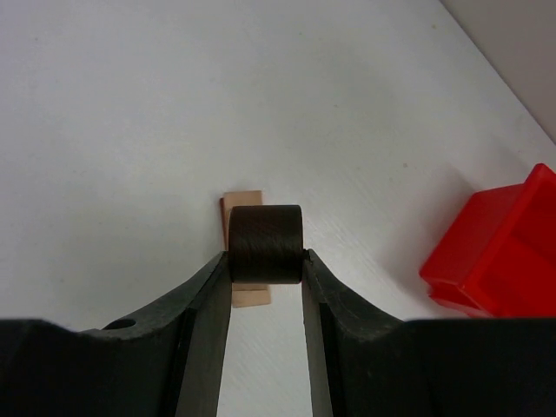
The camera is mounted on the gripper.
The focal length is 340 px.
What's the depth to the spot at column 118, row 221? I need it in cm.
28.0 cm
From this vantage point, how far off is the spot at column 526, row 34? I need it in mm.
306 mm
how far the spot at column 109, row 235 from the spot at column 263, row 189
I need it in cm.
13.3 cm
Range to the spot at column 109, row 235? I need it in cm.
27.8 cm
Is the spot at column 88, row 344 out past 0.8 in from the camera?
yes
